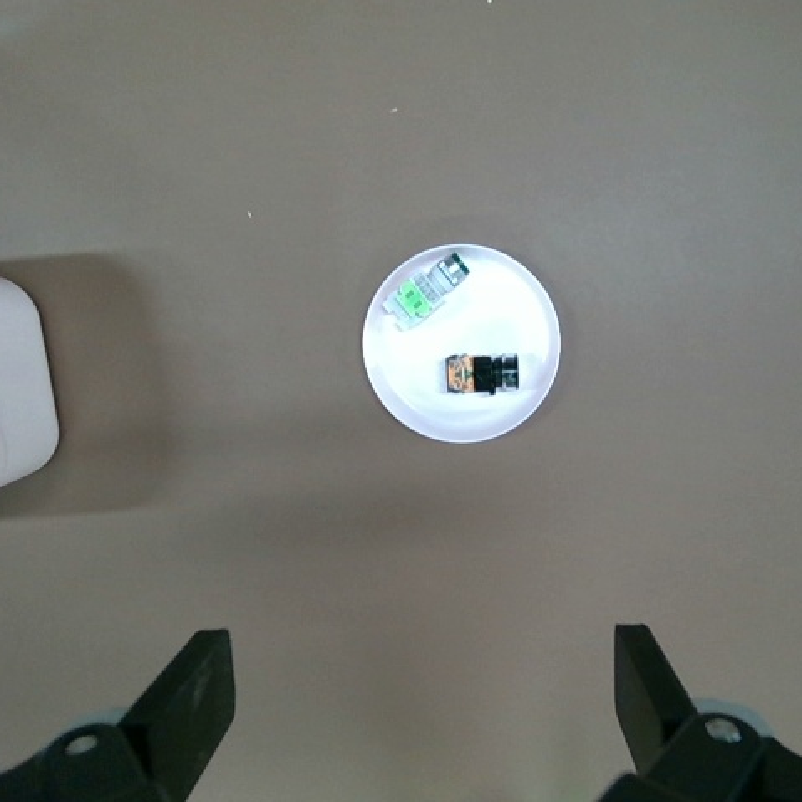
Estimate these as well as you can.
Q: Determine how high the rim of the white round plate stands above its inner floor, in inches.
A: 0.5
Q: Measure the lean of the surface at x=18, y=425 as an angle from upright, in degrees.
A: 11
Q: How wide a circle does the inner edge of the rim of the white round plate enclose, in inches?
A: 6.9
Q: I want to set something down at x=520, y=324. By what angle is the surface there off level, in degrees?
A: 2
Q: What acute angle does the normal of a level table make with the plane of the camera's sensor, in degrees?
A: 79
